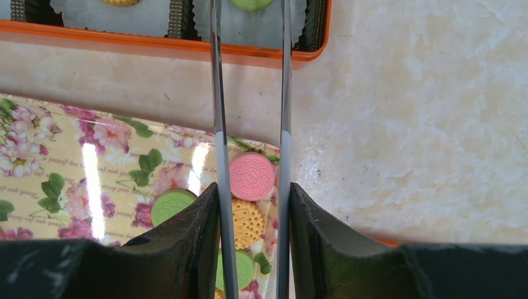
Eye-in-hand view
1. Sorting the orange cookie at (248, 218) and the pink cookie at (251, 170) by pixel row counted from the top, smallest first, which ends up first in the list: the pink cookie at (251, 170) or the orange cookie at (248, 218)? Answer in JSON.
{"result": "the pink cookie"}
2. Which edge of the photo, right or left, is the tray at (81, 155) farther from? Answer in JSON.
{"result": "right"}
